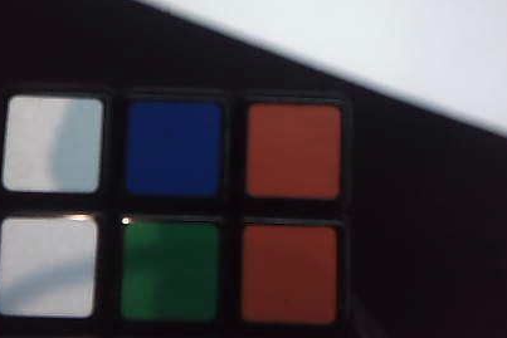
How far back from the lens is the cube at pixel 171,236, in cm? It's 9.4 cm away.
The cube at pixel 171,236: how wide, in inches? It measures about 0.6 in.
